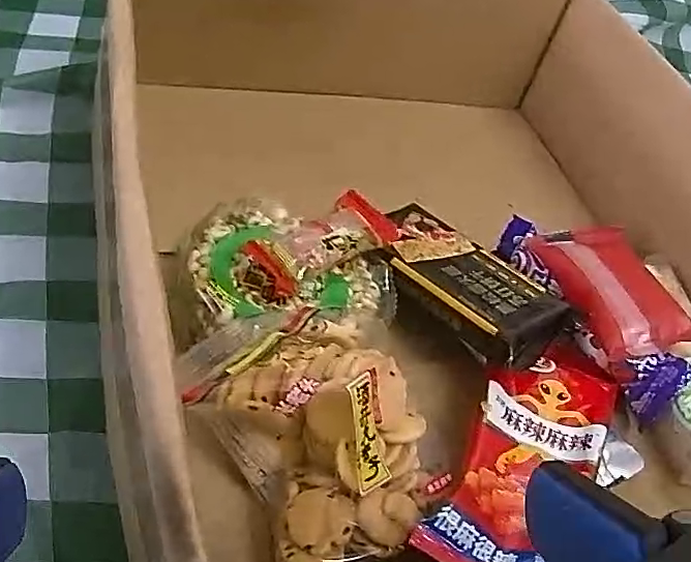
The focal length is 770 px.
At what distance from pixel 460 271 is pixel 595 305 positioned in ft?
0.200

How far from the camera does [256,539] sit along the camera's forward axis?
0.254 meters

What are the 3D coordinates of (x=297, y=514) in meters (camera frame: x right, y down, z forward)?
(-0.015, 0.074, 0.237)

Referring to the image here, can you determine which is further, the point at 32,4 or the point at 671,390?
the point at 32,4

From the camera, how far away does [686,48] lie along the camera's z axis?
707 millimetres

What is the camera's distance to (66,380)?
0.309m

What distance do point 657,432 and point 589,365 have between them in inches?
1.82

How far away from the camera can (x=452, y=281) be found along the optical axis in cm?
32.3

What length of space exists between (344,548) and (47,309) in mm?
182

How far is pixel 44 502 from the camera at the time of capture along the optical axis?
0.880ft

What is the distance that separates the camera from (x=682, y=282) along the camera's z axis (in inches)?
14.77

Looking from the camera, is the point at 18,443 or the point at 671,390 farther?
the point at 671,390

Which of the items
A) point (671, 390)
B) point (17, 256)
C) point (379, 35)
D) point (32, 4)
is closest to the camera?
point (671, 390)

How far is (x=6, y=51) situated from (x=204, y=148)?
0.558 feet

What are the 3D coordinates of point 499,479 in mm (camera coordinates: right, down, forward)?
(55, 70, 264)

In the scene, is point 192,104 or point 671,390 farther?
point 192,104

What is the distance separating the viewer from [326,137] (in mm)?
426

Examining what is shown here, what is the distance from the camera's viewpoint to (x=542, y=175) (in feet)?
1.497

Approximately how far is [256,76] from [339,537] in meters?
0.286

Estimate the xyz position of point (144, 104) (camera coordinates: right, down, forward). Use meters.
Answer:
(-0.109, -0.097, 0.404)

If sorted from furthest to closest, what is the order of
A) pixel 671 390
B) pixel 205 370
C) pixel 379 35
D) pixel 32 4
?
pixel 32 4 → pixel 379 35 → pixel 671 390 → pixel 205 370

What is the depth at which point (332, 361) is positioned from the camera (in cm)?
25.3

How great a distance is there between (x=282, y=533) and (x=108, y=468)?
0.087 meters
